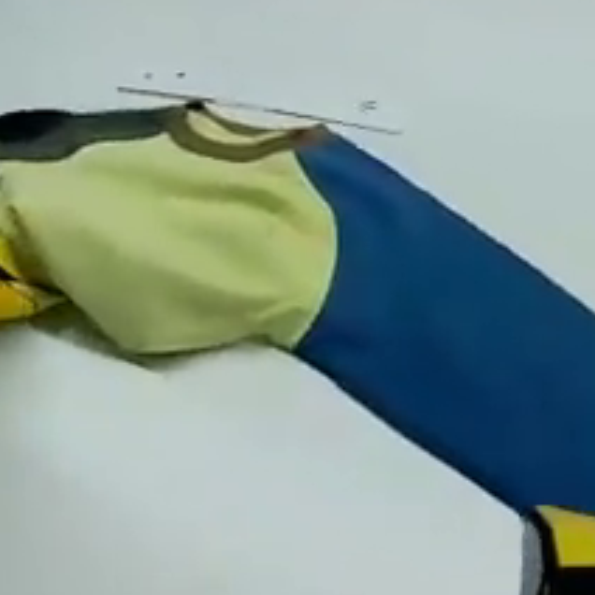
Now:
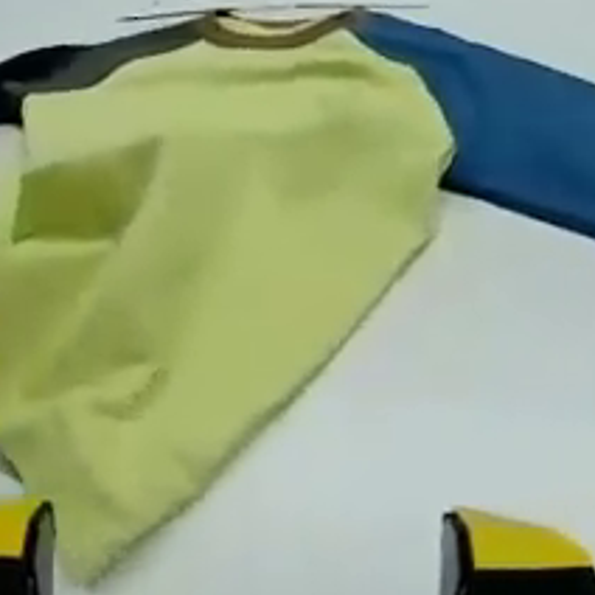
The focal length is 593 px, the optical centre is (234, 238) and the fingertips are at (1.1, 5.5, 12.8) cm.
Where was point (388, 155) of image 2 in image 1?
[259, 306]
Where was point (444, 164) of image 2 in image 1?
[306, 328]
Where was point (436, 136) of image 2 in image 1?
[314, 296]
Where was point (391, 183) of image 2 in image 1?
[249, 336]
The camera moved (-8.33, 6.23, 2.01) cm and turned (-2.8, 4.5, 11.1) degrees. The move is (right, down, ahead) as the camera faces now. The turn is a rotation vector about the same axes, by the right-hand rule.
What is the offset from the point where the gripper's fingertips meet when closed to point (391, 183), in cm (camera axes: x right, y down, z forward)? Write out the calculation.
In image 1: (249, 336)
Lens distortion: small
With the camera's turn undone = (249, 336) rotated by (2.8, -4.5, -11.1) degrees = (218, 306)
Disparity in x = 218 - 391 = -173 px
Pixels from centre = 218 - 234 = -16 px
Depth = (focal length * move right - pixels from centre * move ahead) / disparity = (593 * (-8.33) - (-16) * 2.01) / (-173) = (-4939.69 - (-32.16)) / (-173) = -4907.53 / (-173) = 28.4 cm
Right of the camera ≈ 7.7 cm
Down from the camera ≈ -2.7 cm
From the fingertips = (right, down, depth) - fingertips = (7.7, -2.7, 28.4) - (1.1, 5.5, 12.8) = (6.6, -8.2, 15.6) cm
Would the fingertips close on that exact spot? no
